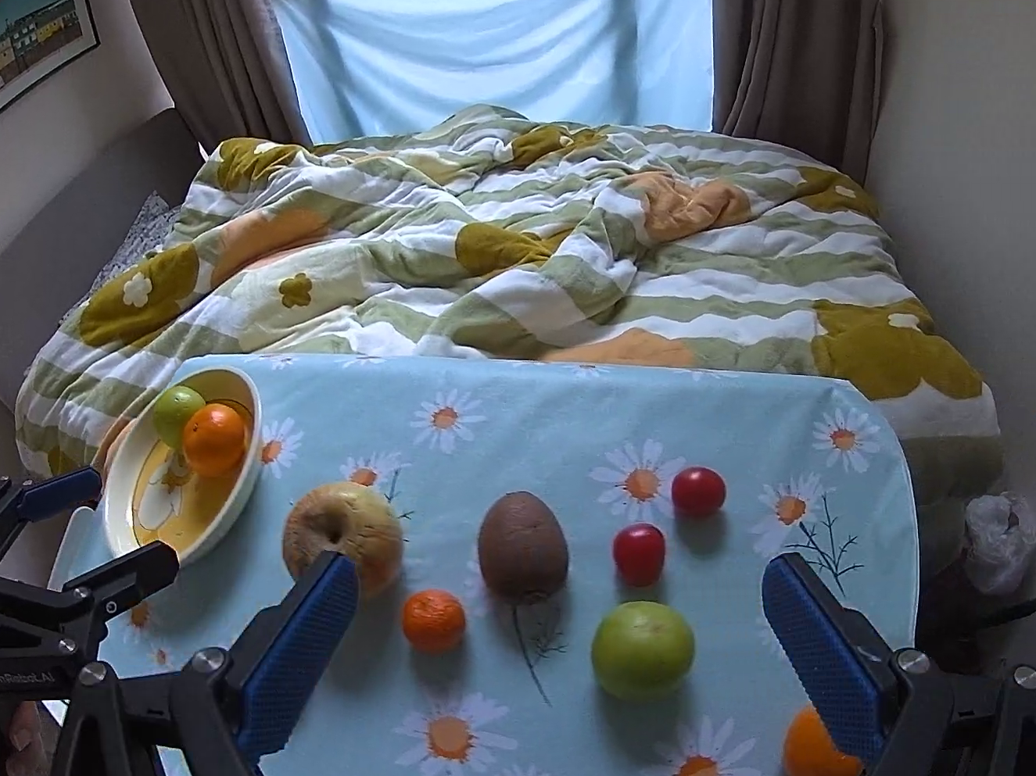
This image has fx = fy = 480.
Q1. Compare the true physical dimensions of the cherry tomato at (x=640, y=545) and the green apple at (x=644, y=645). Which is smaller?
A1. cherry tomato

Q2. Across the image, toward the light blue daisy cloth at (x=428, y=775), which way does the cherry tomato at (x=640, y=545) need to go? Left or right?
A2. left

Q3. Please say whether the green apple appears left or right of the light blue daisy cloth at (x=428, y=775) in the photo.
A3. right

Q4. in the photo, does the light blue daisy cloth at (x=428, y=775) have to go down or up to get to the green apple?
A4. up

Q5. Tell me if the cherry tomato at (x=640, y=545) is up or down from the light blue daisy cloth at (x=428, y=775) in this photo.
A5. up

